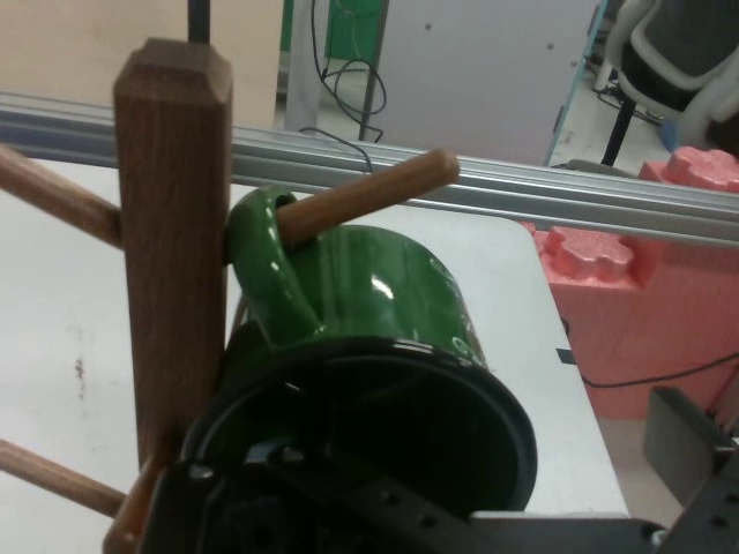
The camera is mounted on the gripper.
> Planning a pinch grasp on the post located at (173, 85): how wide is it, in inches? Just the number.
1
